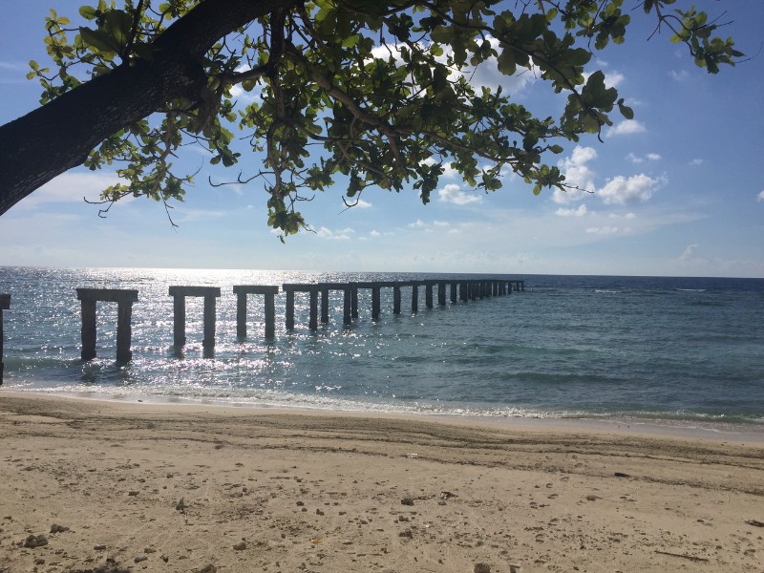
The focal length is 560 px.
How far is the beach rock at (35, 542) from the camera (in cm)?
301.3
